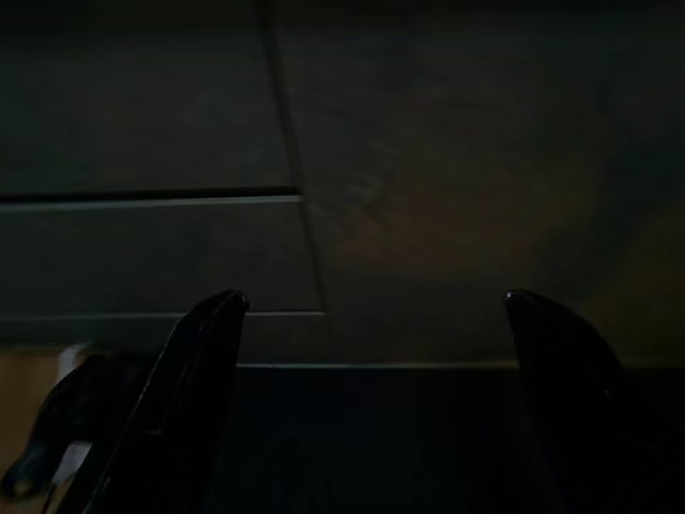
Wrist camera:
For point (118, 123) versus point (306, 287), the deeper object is point (306, 287).
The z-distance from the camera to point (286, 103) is 282 mm.
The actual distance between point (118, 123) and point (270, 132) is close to 103 mm.
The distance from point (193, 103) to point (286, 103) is 61 mm.
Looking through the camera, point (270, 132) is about 304 mm away.
